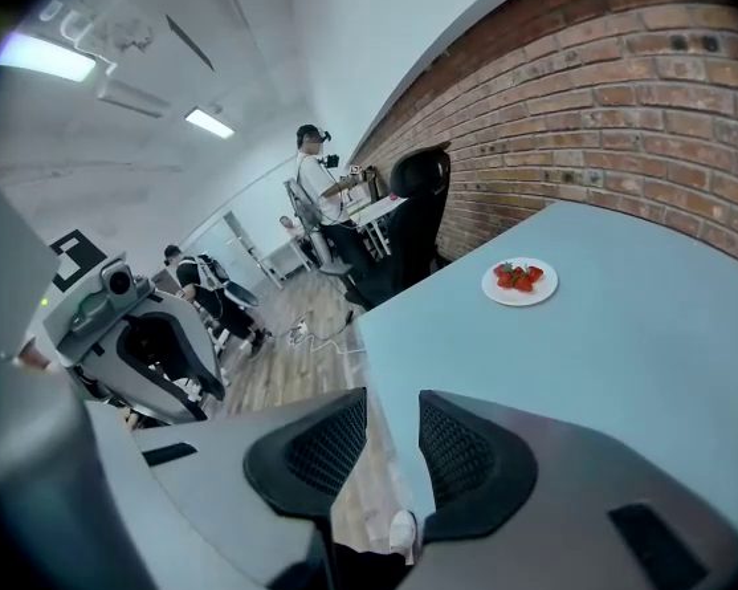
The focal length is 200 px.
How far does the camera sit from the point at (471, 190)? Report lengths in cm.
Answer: Looks like 93.1 centimeters.
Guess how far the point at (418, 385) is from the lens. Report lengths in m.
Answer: 0.303 meters, roughly.
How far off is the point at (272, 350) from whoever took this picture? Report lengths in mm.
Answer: That's 2187 millimeters.
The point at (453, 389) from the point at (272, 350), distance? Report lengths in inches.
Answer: 92.3 inches
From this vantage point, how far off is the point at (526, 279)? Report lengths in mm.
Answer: The camera is 311 millimeters from the point at (526, 279).
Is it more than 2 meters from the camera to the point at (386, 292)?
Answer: No
